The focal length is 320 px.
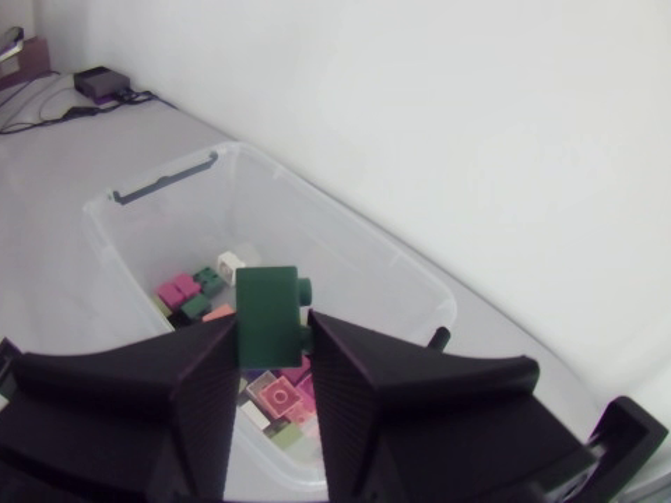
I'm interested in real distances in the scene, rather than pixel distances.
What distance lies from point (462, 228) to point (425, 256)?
0.297ft

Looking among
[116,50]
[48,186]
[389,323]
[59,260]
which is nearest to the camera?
[389,323]

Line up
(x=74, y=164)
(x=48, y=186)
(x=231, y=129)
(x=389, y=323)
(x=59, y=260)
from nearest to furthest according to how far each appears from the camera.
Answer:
1. (x=389, y=323)
2. (x=59, y=260)
3. (x=48, y=186)
4. (x=74, y=164)
5. (x=231, y=129)

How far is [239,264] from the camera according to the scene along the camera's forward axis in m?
0.392

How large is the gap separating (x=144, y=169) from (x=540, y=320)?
0.789m

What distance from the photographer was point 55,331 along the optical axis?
268 mm

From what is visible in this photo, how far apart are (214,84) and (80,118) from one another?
0.397 metres

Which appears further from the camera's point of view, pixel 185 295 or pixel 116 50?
pixel 116 50

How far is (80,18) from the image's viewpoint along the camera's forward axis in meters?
0.707

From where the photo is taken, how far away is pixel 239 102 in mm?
591

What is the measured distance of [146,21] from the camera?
575 mm

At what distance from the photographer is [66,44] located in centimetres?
85.9

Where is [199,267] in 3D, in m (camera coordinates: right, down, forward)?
(-0.173, 0.022, 0.379)

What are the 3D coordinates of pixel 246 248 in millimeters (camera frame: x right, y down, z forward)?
(-110, -4, 384)

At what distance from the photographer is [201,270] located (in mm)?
378

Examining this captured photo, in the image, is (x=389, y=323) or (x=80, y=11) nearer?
(x=389, y=323)

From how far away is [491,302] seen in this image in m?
0.530

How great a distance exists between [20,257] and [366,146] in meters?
0.595

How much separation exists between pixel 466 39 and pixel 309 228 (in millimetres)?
332

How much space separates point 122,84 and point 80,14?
631 millimetres

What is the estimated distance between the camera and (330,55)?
44.4 centimetres

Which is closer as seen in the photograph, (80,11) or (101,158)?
(101,158)

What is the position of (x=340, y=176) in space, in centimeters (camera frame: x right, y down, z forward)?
(1.1, -13.6, 57.1)
